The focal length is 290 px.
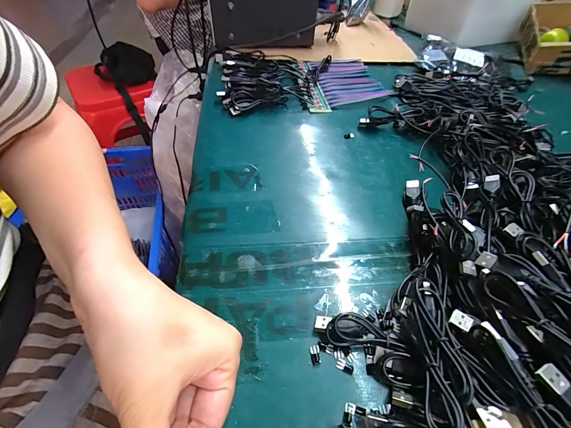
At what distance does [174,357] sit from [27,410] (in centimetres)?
13.2

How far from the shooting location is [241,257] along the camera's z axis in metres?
0.256

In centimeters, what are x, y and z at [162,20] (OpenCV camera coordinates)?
(-36.6, -57.9, 85.5)

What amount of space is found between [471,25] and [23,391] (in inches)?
31.75

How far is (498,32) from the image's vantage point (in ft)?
1.911

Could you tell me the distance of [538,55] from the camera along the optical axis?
1.605 feet

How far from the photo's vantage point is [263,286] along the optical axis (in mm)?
240

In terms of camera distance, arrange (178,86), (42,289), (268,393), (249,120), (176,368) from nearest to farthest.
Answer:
(176,368), (268,393), (42,289), (249,120), (178,86)

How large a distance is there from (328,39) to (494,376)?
0.603m

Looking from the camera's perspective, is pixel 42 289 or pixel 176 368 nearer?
pixel 176 368

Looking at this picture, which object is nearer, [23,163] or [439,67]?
[23,163]

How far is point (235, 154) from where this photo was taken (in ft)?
1.129

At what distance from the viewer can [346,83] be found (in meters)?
0.459

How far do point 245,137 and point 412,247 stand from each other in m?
0.236

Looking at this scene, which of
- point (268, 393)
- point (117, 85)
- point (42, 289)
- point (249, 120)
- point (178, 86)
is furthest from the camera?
point (117, 85)

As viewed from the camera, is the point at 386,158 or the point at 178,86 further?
the point at 178,86

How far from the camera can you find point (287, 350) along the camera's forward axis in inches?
8.24

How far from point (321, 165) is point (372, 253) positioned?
0.126 m

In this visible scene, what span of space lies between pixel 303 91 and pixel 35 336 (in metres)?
0.406

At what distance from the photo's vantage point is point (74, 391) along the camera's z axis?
206 mm

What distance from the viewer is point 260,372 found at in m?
0.199

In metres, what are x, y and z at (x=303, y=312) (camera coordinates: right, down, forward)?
(0.014, 0.078, 0.227)

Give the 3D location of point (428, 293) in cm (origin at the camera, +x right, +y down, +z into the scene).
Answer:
(10.5, 5.8, 21.0)
